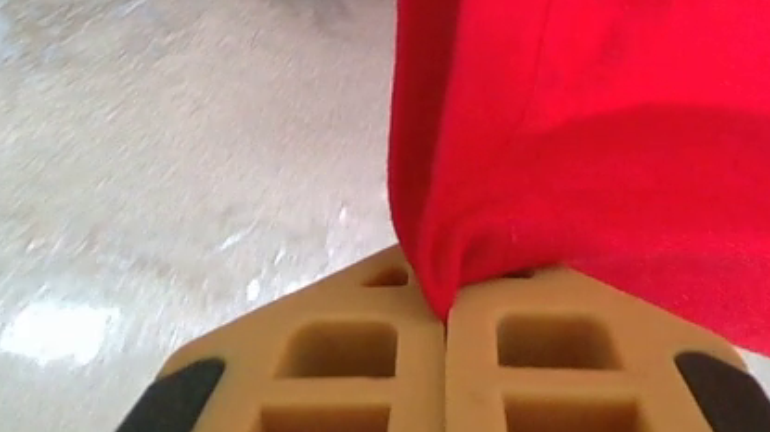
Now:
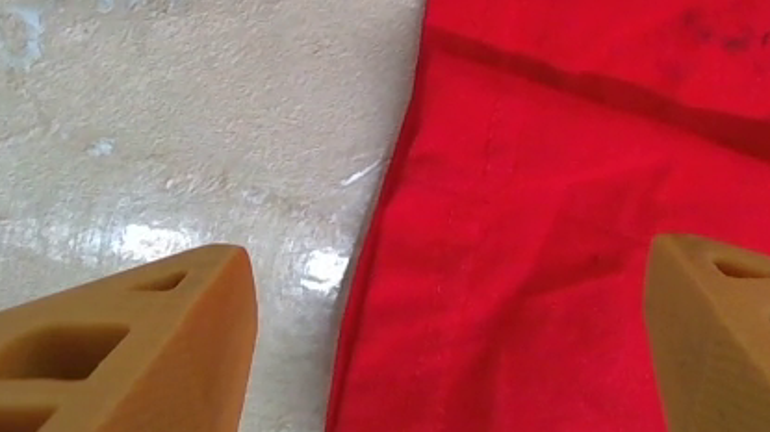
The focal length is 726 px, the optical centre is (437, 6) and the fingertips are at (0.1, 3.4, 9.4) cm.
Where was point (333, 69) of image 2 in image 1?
[208, 129]
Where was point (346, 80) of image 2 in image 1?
[223, 139]
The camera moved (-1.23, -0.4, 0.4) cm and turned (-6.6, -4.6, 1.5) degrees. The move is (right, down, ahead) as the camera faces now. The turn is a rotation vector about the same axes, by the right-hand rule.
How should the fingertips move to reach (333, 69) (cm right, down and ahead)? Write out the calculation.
In image 1: (208, 129)
Lens distortion: small
Without the rotation = (208, 129) rotated by (6.6, 4.6, -1.5) degrees = (275, 47)
Parallax in x = 275 - 333 = -58 px
Pixels from centre = 275 - 437 = -162 px
Depth = (focal length * move right - pixels from centre * move ahead) / parallax = (726 * (-1.23) - (-162) * 0.4) / (-58) = (-892.98 - (-64.8)) / (-58) = -828.18 / (-58) = 14.3 cm
Right of the camera = (x - centre x) * depth / focal length = (333 - 437) * 14.3 / 726 = -2.0 cm
Down from the camera = (y - centre y) * depth / focal length = (69 - 6) * 14.3 / 726 = 1.2 cm
Offset = (right, down, depth) - fingertips = (-2.0, 1.2, 14.3) - (0.1, 3.4, 9.4) = (-2.1, -2.2, 4.9) cm
If I closed now, would that point be between the fingertips? no
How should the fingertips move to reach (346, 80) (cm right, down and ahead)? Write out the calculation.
In image 1: (223, 139)
Lens distortion: small
Without the rotation = (223, 139) rotated by (6.6, 4.6, -1.5) degrees = (290, 57)
Parallax in x = 290 - 346 = -56 px
Pixels from centre = 290 - 437 = -147 px
Depth = (focal length * move right - pixels from centre * move ahead) / parallax = (726 * (-1.23) - (-147) * 0.4) / (-56) = (-892.98 - (-58.8)) / (-56) = -834.18 / (-56) = 14.9 cm
Right of the camera = (x - centre x) * depth / focal length = (346 - 437) * 14.9 / 726 = -1.9 cm
Down from the camera = (y - centre y) * depth / focal length = (80 - 6) * 14.9 / 726 = 1.5 cm
Offset = (right, down, depth) - fingertips = (-1.9, 1.5, 14.9) - (0.1, 3.4, 9.4) = (-2.0, -1.9, 5.5) cm
If I closed now, would that point be between the fingertips? no
